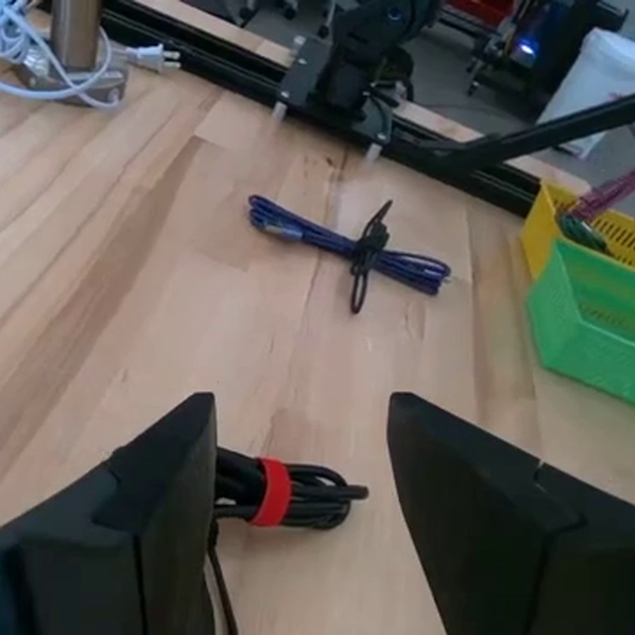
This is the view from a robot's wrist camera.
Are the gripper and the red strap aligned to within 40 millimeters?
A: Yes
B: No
B

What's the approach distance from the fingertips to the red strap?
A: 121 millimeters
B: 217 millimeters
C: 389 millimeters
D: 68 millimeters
A

